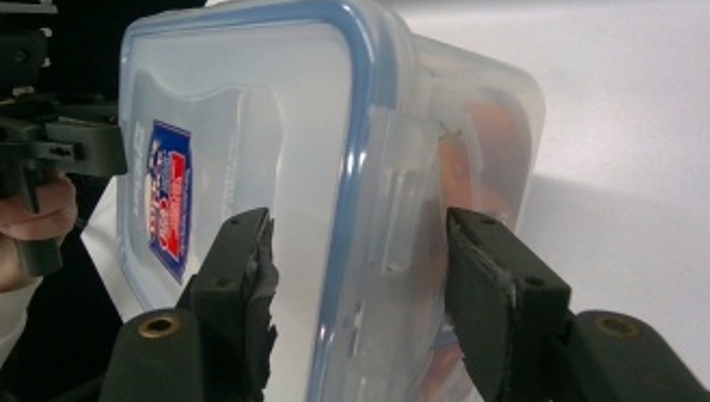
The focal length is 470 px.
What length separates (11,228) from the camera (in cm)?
27.8

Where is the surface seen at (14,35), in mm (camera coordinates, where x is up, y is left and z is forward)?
(96, 197, 258)

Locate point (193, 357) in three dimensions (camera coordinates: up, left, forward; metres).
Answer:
(-0.021, 0.021, 0.059)

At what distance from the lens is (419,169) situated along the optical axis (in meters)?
0.09

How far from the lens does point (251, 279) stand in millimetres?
77

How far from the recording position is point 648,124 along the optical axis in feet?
0.50

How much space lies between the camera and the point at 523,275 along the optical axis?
7.4 centimetres

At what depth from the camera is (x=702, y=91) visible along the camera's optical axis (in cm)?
14.7

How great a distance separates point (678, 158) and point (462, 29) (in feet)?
0.38

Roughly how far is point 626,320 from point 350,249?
0.04m

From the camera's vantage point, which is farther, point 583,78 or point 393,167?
point 583,78

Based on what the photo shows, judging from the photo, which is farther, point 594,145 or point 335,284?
point 594,145

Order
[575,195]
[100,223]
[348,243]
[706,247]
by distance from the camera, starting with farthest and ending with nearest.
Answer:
1. [100,223]
2. [575,195]
3. [706,247]
4. [348,243]

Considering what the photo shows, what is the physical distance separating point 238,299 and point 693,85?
0.15 meters

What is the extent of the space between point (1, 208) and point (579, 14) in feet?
1.04

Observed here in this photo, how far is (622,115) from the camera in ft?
0.53

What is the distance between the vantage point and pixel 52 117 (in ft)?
0.86
